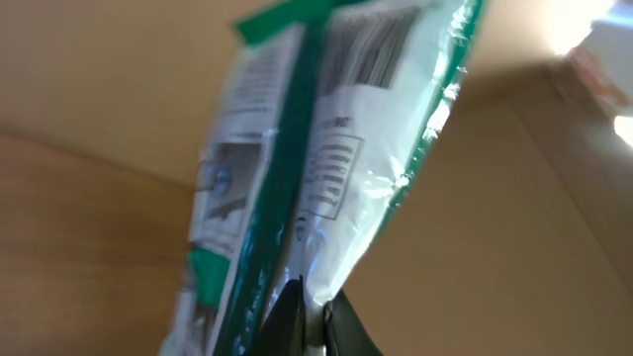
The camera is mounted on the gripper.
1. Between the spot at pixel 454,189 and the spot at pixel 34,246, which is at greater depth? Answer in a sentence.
Measured from the camera, the farther of the spot at pixel 454,189 and the spot at pixel 34,246 is the spot at pixel 454,189.
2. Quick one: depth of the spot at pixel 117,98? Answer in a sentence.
From the lens, the spot at pixel 117,98 is about 30.1 cm away.
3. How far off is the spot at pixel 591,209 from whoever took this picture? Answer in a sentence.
The spot at pixel 591,209 lies at roughly 62.9 cm from the camera.
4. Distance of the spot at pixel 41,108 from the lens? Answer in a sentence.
Measured from the camera, the spot at pixel 41,108 is 28.1 cm away.
